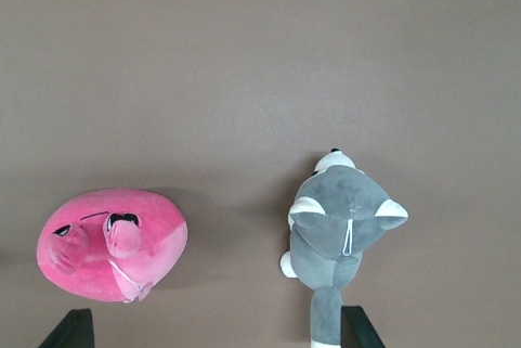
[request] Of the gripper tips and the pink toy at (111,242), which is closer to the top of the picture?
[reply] the pink toy at (111,242)
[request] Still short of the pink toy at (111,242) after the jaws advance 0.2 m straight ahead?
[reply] yes
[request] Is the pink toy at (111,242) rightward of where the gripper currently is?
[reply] no
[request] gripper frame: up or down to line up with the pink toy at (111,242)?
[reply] down
